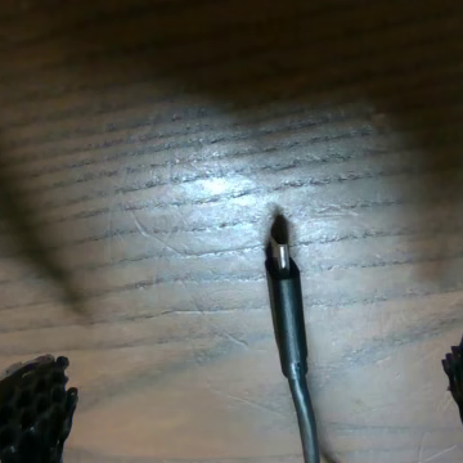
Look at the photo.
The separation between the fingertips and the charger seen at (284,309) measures 2 centimeters.
